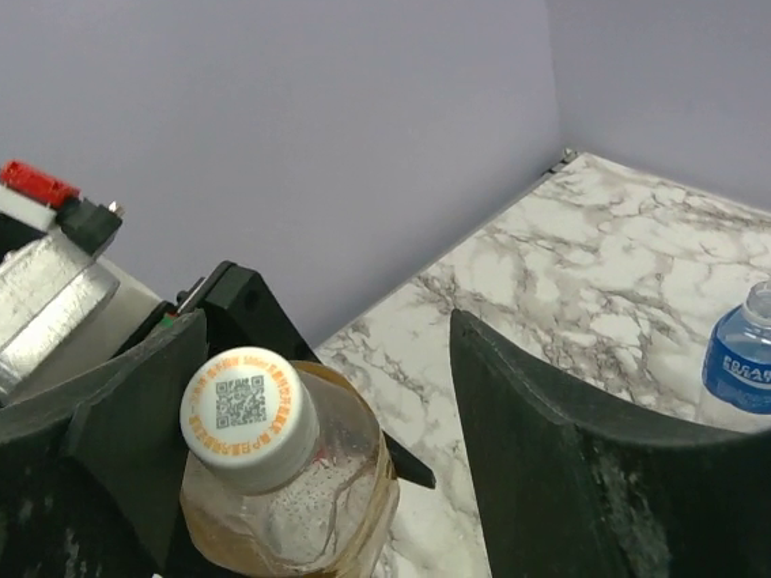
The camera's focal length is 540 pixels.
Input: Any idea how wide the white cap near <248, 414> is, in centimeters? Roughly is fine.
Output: about 3 centimeters
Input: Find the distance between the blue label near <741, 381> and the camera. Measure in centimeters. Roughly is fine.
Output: about 40 centimeters
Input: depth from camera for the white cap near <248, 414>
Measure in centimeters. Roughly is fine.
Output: about 11 centimeters
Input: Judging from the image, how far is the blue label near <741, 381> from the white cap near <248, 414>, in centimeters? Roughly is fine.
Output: about 44 centimeters
